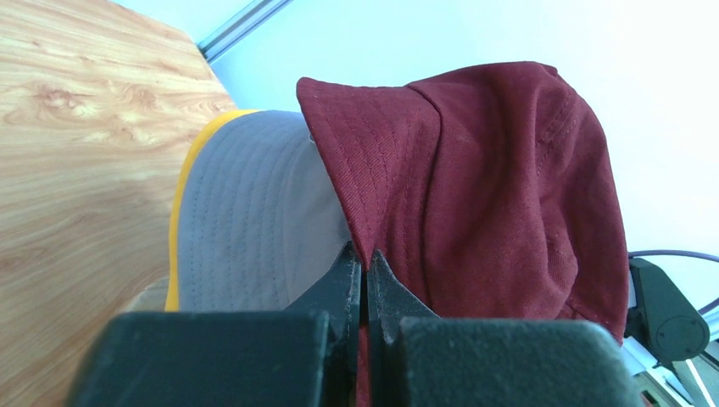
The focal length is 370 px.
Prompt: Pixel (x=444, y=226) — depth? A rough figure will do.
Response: about 15 cm

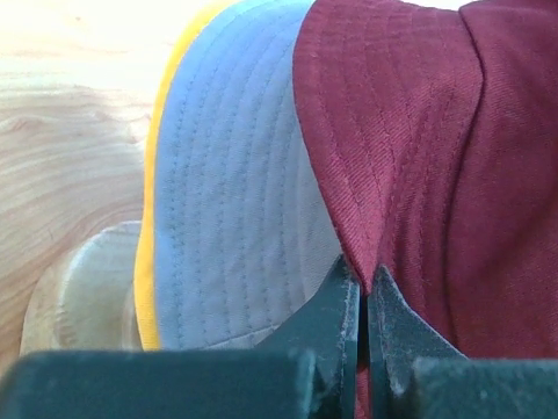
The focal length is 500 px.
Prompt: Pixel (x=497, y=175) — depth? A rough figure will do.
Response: about 14 cm

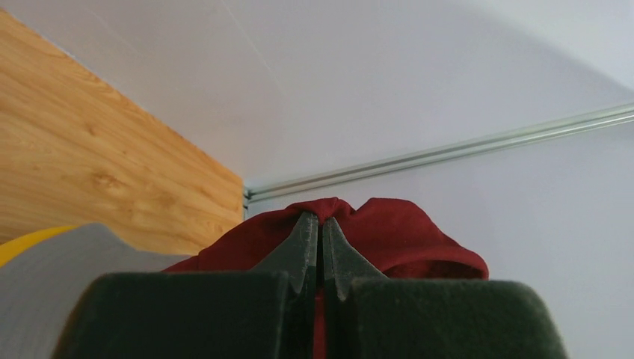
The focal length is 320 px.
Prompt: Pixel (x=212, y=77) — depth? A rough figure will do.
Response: about 49 cm

